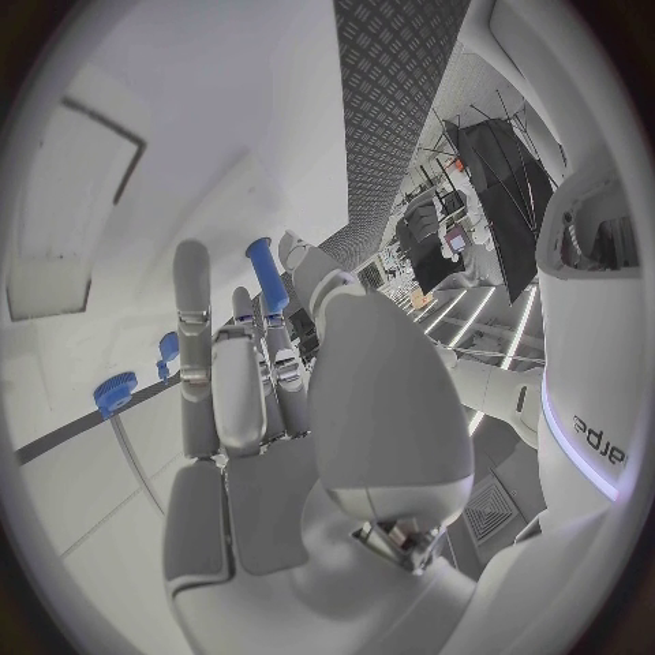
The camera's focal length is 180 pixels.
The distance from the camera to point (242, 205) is 3.5 inches.
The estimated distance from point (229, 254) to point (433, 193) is 79.1 inches.
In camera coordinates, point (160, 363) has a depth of 6.5 inches.
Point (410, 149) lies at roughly 5.2 inches from the camera.
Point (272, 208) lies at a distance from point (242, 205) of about 1.0 inches.
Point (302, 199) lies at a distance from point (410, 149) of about 4.7 inches.
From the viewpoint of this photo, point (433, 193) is 55.7 inches away.
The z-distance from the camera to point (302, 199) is 4.8 inches.
